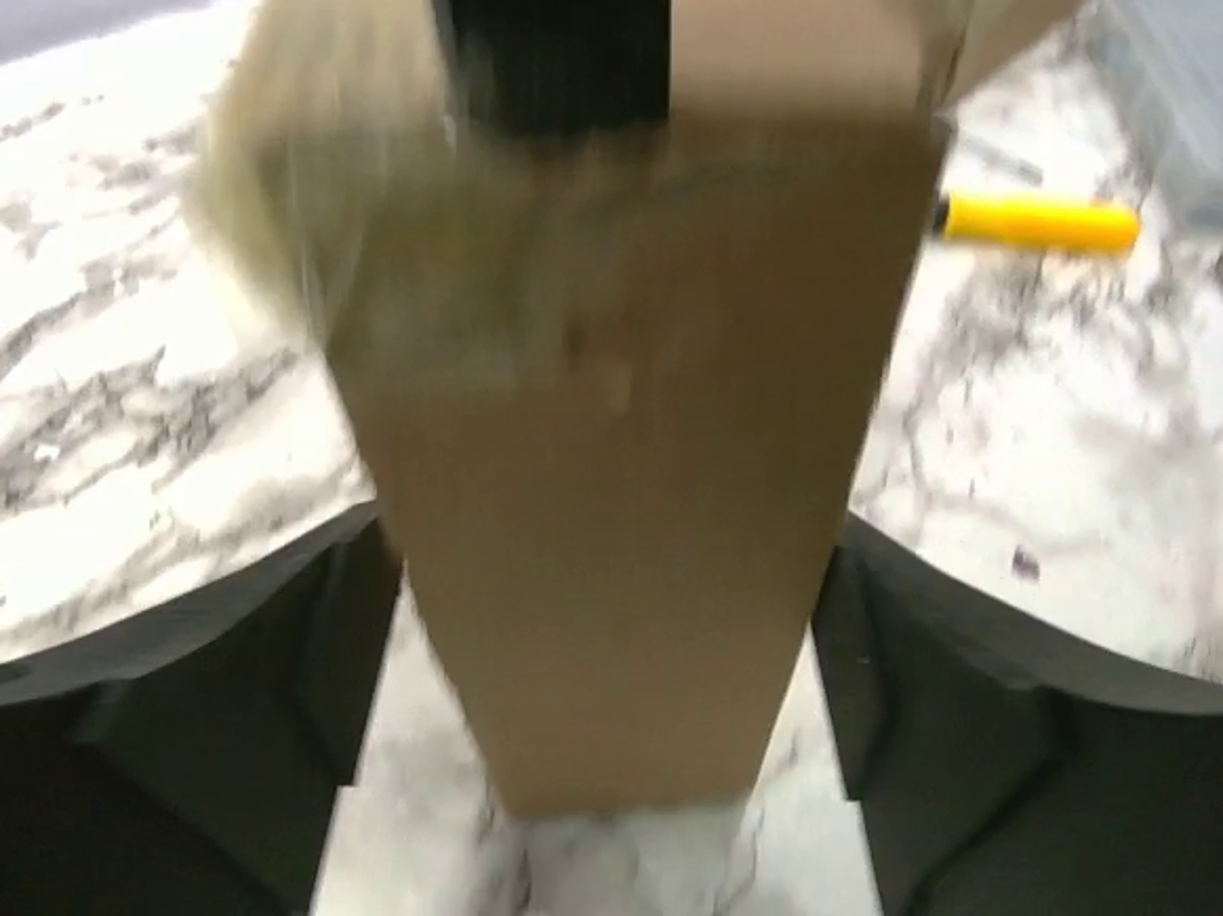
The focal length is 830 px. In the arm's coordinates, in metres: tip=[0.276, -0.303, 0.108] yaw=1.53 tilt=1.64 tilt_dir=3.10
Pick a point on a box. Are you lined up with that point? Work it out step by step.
Box: at (613, 514)
Spot straight below the gripper: (608, 738)
Error right in the image: about 0.004 m
Error up in the image: about -0.026 m, after correcting for the viewing angle (in raw pixels, the point is above the landing spot)
Image right, in the arm's axes = (cos(yaw), sin(yaw)) = (cos(1.53), sin(1.53)) = (0.041, 0.999)
Image up, in the arm's axes = (-sin(yaw), cos(yaw)) = (-0.999, 0.041)
Move = error right * image right + error up * image up = 0.004 * (0.041, 0.999) + (-0.026) * (-0.999, 0.041) = (0.026, 0.003) m
Target = tip + move = (0.276, -0.303) + (0.026, 0.003) = (0.302, -0.300) m
Length of the move = sqrt(0.026^2 + 0.003^2) = 0.026 m
Lined up (within 0.02 m)? 0.026 >= 0.02, so no
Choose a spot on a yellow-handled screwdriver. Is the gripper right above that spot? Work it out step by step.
Yellow-handled screwdriver: at (1030, 222)
Spot straight below the gripper: (608, 738)
Error right in the image: about 0.175 m
Error up in the image: about 0.211 m
Image right, in the arm's axes = (cos(yaw), sin(yaw)) = (cos(1.53), sin(1.53)) = (0.041, 0.999)
Image up, in the arm's axes = (-sin(yaw), cos(yaw)) = (-0.999, 0.041)
Move = error right * image right + error up * image up = 0.175 * (0.041, 0.999) + 0.211 * (-0.999, 0.041) = (-0.204, 0.183) m
Target = tip + move = (0.276, -0.303) + (-0.204, 0.183) = (0.072, -0.120) m
Length of the move = sqrt((-0.204)^2 + 0.183^2) = 0.274 m
Lined up (within 0.02 m)? 0.274 >= 0.02, so no
